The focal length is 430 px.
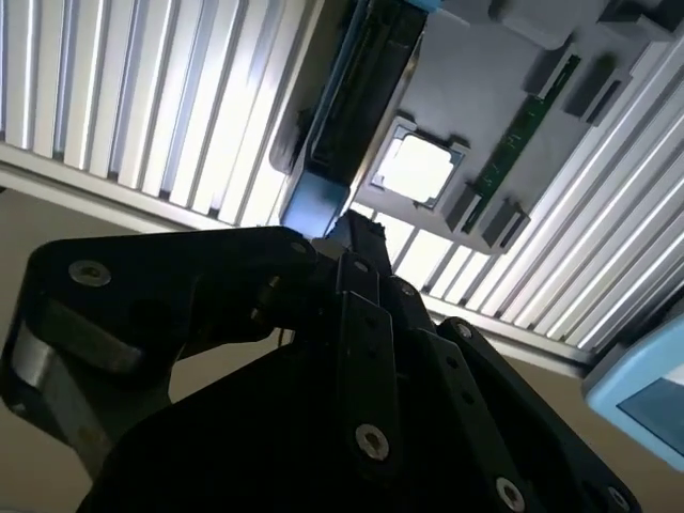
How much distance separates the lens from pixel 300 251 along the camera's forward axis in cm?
11.3

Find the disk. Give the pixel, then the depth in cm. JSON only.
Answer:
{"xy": [314, 203], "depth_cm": 17.1}

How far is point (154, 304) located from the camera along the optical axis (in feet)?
0.25

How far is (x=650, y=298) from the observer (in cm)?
39.2

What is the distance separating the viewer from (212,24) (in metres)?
0.27

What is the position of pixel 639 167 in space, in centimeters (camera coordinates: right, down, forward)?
(23.1, -6.7, 32.4)

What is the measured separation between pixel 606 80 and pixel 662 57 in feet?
0.17

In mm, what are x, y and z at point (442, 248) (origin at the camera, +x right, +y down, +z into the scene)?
(88, -5, 361)

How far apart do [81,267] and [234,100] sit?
250mm

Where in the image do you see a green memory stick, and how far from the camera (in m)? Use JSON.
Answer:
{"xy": [524, 135], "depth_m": 0.285}

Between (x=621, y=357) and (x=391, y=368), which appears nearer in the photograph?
(x=391, y=368)

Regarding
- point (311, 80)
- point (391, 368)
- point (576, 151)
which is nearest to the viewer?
point (391, 368)

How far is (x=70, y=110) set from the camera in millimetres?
301

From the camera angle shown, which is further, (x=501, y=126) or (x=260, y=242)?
(x=501, y=126)

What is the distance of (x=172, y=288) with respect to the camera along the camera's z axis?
3.18 inches

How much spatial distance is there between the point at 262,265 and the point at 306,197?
74mm

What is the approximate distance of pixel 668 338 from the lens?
36.5 centimetres

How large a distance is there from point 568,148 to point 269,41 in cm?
22.6

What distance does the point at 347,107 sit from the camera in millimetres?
155
